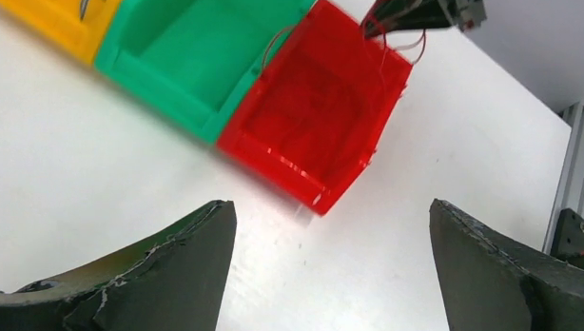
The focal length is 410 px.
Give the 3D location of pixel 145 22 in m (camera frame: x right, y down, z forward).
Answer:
(-0.127, -0.125, 0.372)

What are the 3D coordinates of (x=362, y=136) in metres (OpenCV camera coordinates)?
(0.068, -0.028, 0.391)

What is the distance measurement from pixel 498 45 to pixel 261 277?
0.52m

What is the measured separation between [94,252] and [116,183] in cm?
5.9

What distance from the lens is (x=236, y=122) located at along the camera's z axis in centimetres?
36.1

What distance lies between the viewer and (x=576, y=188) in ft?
1.82

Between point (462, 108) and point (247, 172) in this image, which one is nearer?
point (247, 172)

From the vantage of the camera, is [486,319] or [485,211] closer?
[486,319]

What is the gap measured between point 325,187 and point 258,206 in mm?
68

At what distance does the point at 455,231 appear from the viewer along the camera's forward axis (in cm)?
11.4

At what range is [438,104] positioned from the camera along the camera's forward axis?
1.696 ft

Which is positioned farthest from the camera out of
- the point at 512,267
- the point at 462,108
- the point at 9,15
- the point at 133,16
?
the point at 462,108

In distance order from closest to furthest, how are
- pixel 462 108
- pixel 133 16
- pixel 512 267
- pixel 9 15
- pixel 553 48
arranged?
pixel 512 267, pixel 133 16, pixel 9 15, pixel 462 108, pixel 553 48

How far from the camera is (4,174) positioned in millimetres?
343

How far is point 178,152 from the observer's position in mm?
392

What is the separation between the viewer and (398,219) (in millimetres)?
442

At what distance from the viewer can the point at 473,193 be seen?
1.600ft

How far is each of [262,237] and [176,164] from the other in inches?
4.06

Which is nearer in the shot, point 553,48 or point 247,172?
point 247,172

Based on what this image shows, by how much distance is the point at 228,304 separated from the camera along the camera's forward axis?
36.2cm

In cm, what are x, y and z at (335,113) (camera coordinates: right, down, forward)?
(4.9, -5.7, 45.5)

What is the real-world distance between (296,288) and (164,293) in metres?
0.30

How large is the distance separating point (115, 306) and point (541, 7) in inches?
25.67
